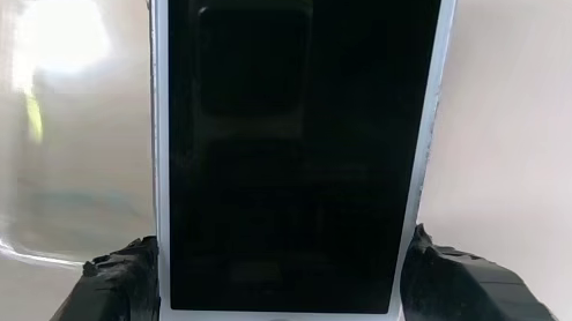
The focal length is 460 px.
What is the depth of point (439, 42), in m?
0.08
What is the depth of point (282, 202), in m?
0.09
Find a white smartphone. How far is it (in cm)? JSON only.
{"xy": [299, 56], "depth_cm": 7.7}
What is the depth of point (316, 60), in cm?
7.7
